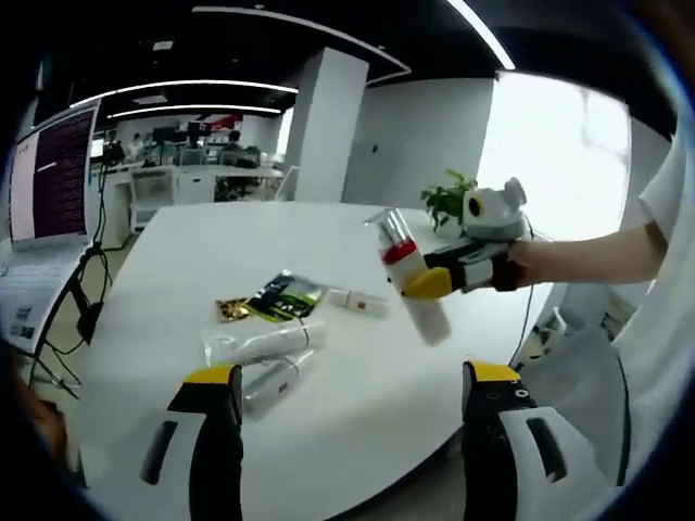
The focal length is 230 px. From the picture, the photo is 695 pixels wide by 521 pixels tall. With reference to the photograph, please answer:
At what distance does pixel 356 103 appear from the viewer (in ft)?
8.636

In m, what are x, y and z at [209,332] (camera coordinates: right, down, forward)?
(-0.229, 0.116, 0.304)

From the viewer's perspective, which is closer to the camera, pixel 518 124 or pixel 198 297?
pixel 198 297

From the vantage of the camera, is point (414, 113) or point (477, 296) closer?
point (477, 296)

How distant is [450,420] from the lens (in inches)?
9.48

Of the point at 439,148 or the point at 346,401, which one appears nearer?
the point at 346,401

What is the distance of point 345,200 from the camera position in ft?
13.307

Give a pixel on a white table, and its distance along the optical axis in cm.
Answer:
(358, 403), 26.0 cm

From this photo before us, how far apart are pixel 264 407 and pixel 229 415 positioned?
210 mm

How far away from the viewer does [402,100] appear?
2814mm

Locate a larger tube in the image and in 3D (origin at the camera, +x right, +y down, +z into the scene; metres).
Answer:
(264, 342), at (-0.126, 0.119, 0.299)

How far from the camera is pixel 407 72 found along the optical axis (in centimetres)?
253.0

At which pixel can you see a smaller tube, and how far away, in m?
(272,382), 0.236 m

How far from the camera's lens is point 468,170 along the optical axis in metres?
2.309

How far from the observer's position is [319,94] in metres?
2.334

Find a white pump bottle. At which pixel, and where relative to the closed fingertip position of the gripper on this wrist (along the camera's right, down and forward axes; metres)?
(409, 274), offset (0.061, -0.036, 0.102)

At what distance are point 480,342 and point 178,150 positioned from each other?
5621 mm

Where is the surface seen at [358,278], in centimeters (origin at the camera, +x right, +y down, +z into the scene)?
(1.7, 4.6, 57.2)

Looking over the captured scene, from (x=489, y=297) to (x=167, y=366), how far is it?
0.781 meters

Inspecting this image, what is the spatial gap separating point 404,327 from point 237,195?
327.1 cm

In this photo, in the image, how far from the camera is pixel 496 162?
2021 mm
